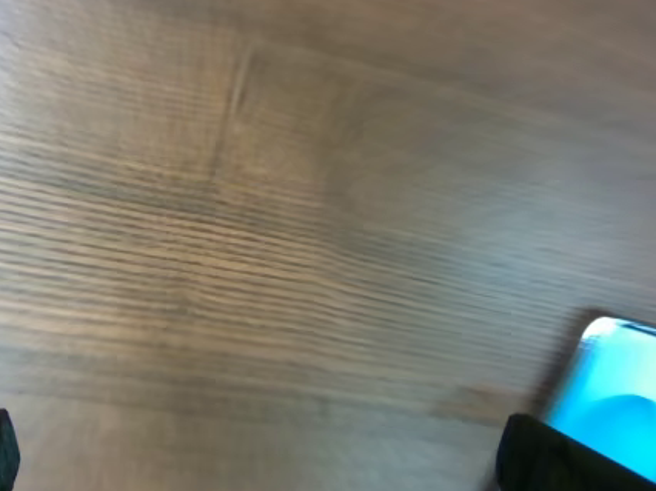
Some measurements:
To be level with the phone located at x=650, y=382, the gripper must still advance 8 cm.
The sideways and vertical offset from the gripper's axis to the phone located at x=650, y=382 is 15 cm to the right and 5 cm down.
